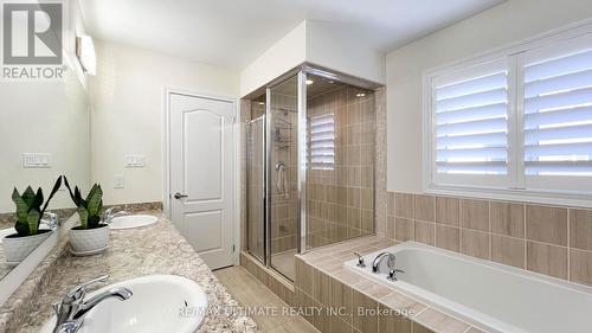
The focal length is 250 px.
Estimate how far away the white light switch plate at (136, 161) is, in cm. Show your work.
Edges: (125, 161), (145, 161)
Real span ≈ 19.4 cm
Span in the image = 145 − 125 = 20 px
Depth = focal length × real span / span in the image = 250 × 19.4 / 20 = 242.5 cm
